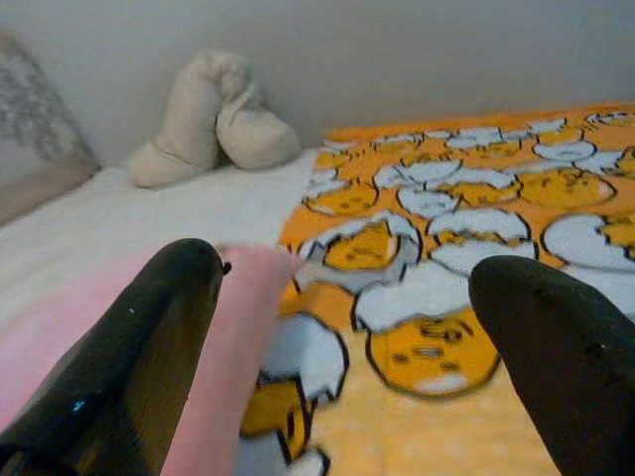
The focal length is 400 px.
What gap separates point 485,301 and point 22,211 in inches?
47.68

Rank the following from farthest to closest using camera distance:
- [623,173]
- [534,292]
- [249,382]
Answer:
[623,173] > [249,382] > [534,292]

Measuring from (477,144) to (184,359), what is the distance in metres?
0.885

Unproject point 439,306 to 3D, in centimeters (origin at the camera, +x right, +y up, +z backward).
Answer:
(12.6, -7.4, -41.5)

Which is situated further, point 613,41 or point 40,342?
point 613,41

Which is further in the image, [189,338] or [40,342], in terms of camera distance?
[40,342]

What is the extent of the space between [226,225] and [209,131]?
1.296 ft

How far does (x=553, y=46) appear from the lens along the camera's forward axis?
92.3 centimetres

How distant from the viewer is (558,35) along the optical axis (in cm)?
91.1

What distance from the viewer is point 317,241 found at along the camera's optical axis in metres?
0.586

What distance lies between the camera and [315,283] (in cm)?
49.2

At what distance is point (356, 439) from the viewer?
0.975ft

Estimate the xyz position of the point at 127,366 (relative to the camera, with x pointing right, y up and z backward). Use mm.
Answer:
(-28, -19, -60)

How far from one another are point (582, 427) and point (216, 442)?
0.193 m

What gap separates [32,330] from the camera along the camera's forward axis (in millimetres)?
252

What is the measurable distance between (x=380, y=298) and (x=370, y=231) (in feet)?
0.522

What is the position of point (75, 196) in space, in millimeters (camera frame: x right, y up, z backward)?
(-651, 102, -1091)

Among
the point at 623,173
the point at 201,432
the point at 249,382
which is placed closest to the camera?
the point at 201,432

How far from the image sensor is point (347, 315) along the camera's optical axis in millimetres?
426

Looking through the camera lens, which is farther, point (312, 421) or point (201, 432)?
point (312, 421)

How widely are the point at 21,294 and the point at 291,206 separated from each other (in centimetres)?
44.9

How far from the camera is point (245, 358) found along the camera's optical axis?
0.278 m

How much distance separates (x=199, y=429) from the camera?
210 millimetres
